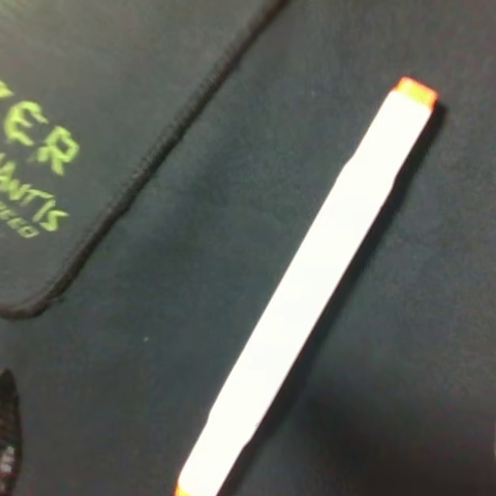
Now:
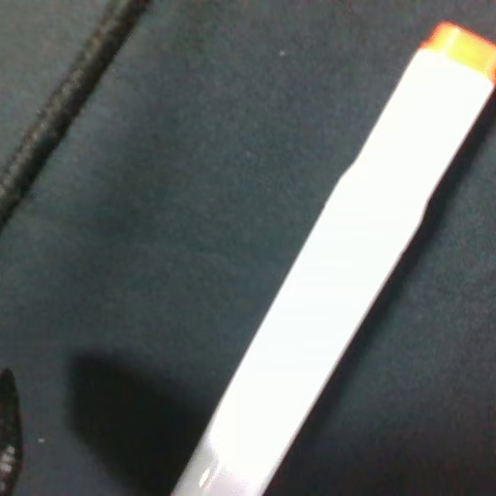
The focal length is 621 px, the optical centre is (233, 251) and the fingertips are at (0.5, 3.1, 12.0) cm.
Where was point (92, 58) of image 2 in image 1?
[203, 93]
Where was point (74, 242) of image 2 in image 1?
[180, 204]
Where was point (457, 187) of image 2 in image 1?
[412, 174]
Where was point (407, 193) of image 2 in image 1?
[378, 182]
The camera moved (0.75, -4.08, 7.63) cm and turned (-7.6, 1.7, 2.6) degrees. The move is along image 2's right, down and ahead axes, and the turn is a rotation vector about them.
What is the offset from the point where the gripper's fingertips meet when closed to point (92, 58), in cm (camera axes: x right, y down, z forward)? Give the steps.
Same point in image 1: (203, 93)
Lens distortion: small
Corrected for the turn = (203, 93) rotated by (7.6, -1.7, -2.6) degrees = (173, 3)
Parallax in x = 173 − 92 = 81 px
Pixels from centre = 173 − 233 = -60 px
Depth = (focal length × move right − pixels from centre × move ahead) ÷ parallax = (621 × 0.75 − (-60) × 7.63) ÷ 81 = (465.75 − (-457.8)) ÷ 81 = 923.55 ÷ 81 = 11.4 cm
Right of the camera = (x − centre x) × depth ÷ focal length = (92 − 233) × 11.4 ÷ 621 = -2.6 cm
Down from the camera = (y − centre y) × depth ÷ focal length = (58 − 251) × 11.4 ÷ 621 = -3.5 cm
Offset = (right, down, depth) − fingertips = (-2.6, -3.5, 11.4) − (0.5, 3.1, 12.0) = (-3.1, -6.6, -0.6) cm
If I closed now, would that point be between the fingertips? no
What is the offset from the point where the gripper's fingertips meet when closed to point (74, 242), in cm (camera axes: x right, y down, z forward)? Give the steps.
Same point in image 1: (180, 204)
Lens distortion: small
Corrected for the turn = (180, 204) rotated by (7.6, -1.7, -2.6) degrees = (156, 123)
Parallax in y = 123 − 242 = -119 px
Pixels from centre = 123 − 251 = -128 px
Depth = (focal length × move down − pixels from centre × move ahead) ÷ parallax = (621 × (-4.08) − (-128) × 7.63) ÷ (-119) = (-2533.68 − (-976.64)) ÷ (-119) = -1557.04 ÷ (-119) = 13.1 cm
Right of the camera = (x − centre x) × depth ÷ focal length = (74 − 233) × 13.1 ÷ 621 = -3.4 cm
Down from the camera = (y − centre y) × depth ÷ focal length = (242 − 251) × 13.1 ÷ 621 = -0.2 cm
Offset = (right, down, depth) − fingertips = (-3.4, -0.2, 13.1) − (0.5, 3.1, 12.0) = (-3.9, -3.3, 1.1) cm
If I closed now, would that point be between the fingertips? no
